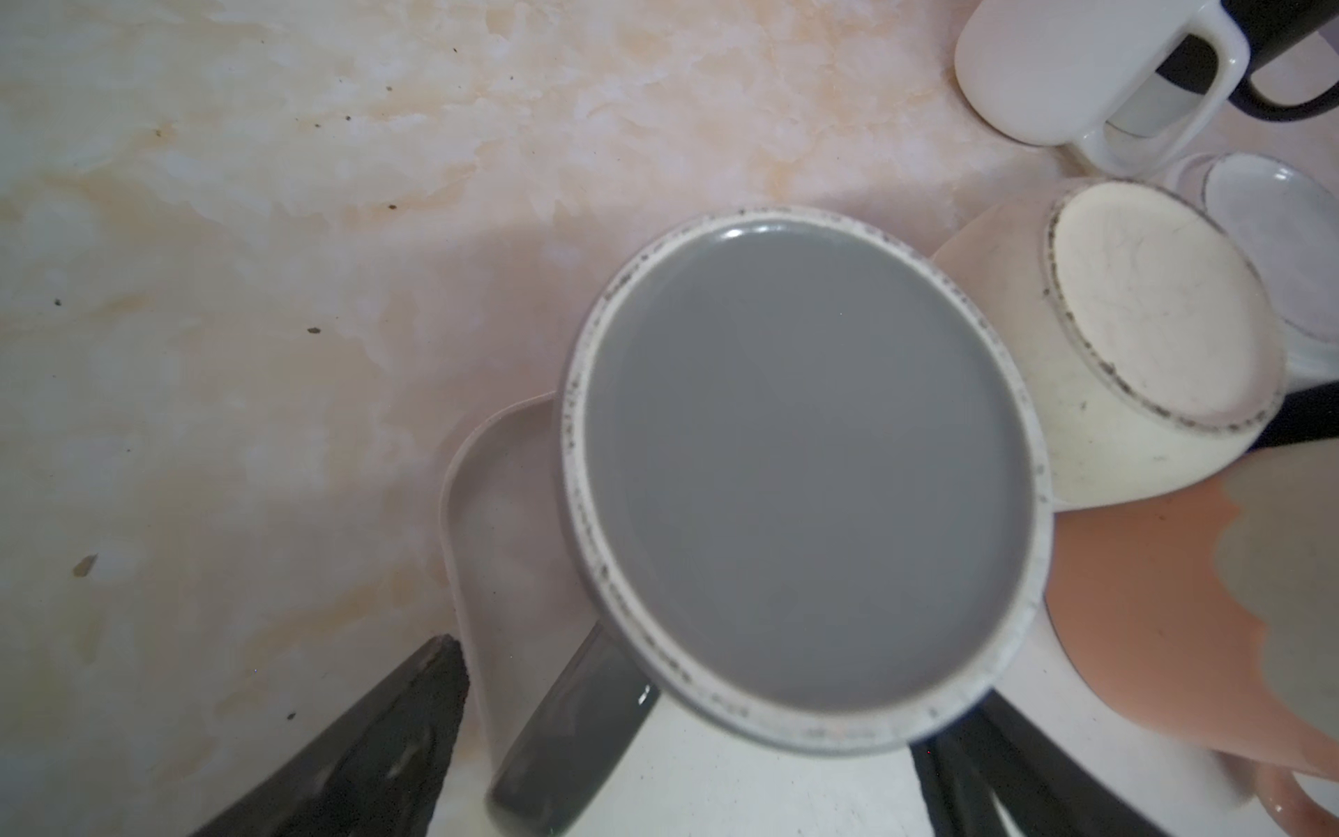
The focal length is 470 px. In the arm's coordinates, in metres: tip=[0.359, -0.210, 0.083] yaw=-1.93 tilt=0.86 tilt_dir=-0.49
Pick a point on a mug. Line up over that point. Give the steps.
Mug: pixel (1123, 300)
Spot straight below the gripper: (673, 669)
Offset right in the image: about 0.110 m
Offset up in the image: about 0.074 m
Image right, in the arm's axes = (cos(yaw), sin(yaw)) = (cos(-1.93), sin(-1.93)) = (-0.352, -0.936)
Image up, in the arm's axes = (-sin(yaw), cos(yaw)) = (0.936, -0.352)
Move = offset right * image right + offset up * image up = 0.110 * (-0.352, -0.936) + 0.074 * (0.936, -0.352) = (0.031, -0.129) m
Goal = tip + move = (0.359, -0.210) + (0.031, -0.129) = (0.390, -0.339) m
Length of the move = sqrt(0.031^2 + (-0.129)^2) = 0.133 m
Lined up to begin with (within 0.02 m)? 0.133 >= 0.02, so no
